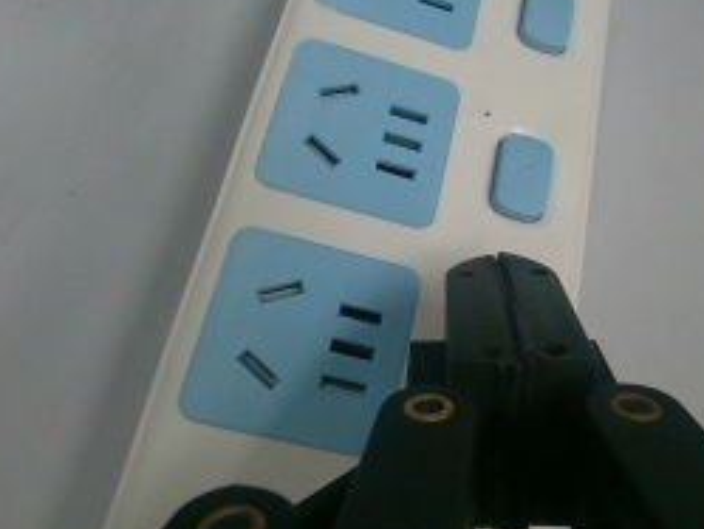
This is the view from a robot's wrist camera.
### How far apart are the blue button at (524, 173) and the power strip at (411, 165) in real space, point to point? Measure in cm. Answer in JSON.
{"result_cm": 2.3}

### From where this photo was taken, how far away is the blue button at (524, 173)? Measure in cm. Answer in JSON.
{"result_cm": 12.5}

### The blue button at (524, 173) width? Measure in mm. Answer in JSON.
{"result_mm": 11}

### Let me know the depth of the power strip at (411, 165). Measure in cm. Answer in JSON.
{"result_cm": 12.1}

